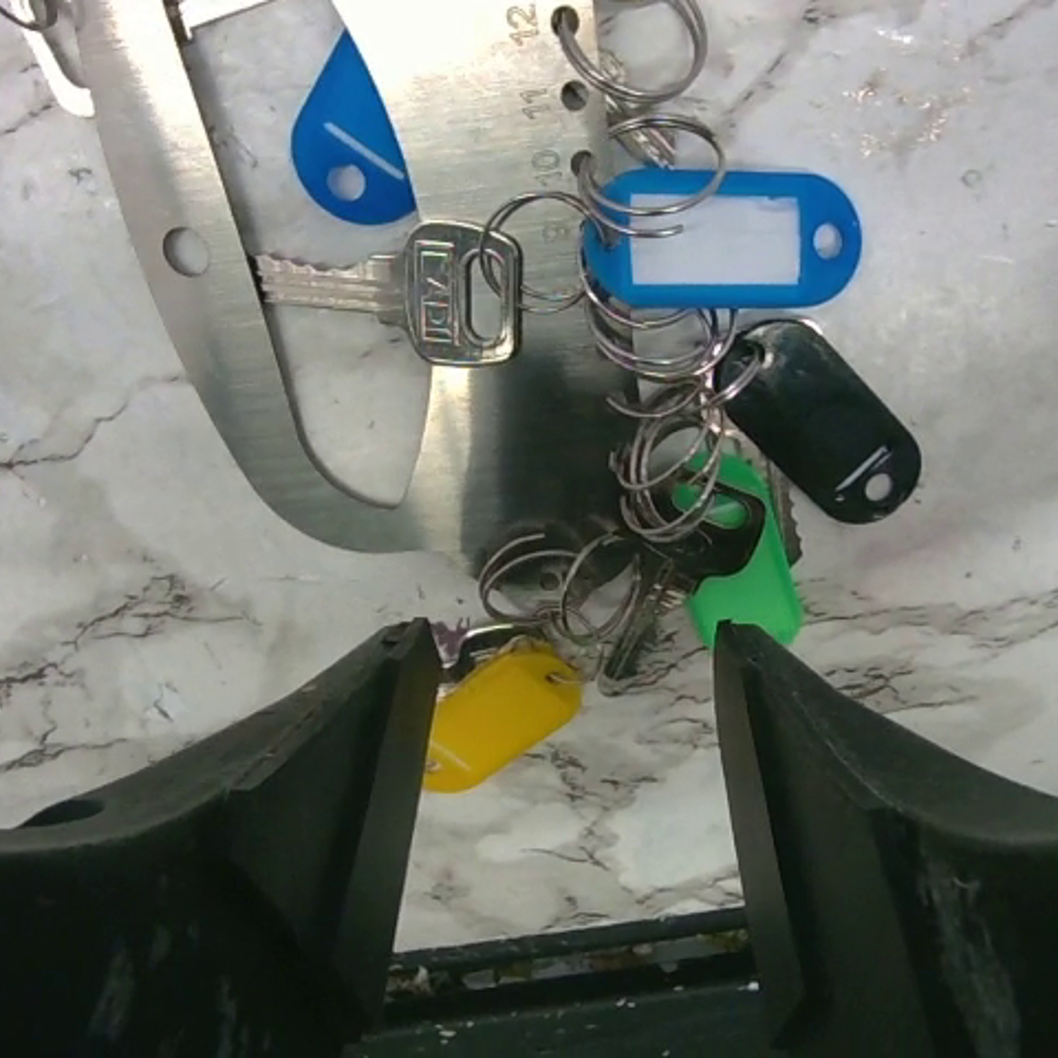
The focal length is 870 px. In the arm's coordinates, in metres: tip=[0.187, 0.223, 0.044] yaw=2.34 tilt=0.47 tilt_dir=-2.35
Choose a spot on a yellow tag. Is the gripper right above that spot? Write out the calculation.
Yellow tag: at (521, 695)
Spot straight below the gripper: (577, 574)
Offset right in the image ~ -0.013 m
Offset up in the image ~ -0.026 m
Image right, in the arm's axes = (cos(yaw), sin(yaw)) = (cos(2.34), sin(2.34)) = (-0.696, 0.718)
Image up, in the arm's axes = (-sin(yaw), cos(yaw)) = (-0.718, -0.696)
Move = offset right * image right + offset up * image up = -0.013 * (-0.696, 0.718) + (-0.026) * (-0.718, -0.696) = (0.028, 0.009) m
Goal = tip + move = (0.187, 0.223) + (0.028, 0.009) = (0.215, 0.232) m
Distance to move = sqrt(0.028**2 + 0.009**2) = 0.029 m
Lined up (within 0.02 m)? 0.029 >= 0.02, so no
